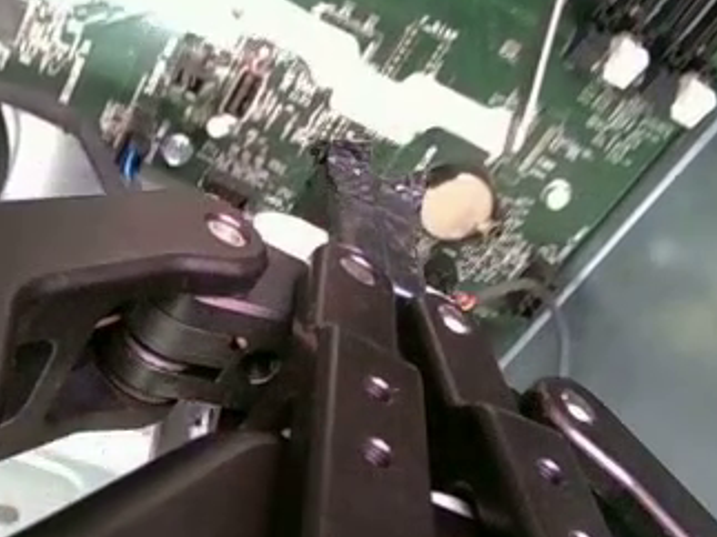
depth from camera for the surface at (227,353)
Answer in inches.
around 4.4 in
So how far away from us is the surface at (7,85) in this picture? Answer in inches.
around 8.0 in
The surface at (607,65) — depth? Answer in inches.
around 8.0 in
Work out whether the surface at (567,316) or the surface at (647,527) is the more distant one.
the surface at (567,316)
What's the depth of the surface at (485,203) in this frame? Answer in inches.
around 9.3 in
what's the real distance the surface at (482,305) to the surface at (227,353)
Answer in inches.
around 6.2 in
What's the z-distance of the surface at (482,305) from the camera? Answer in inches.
around 10.2 in
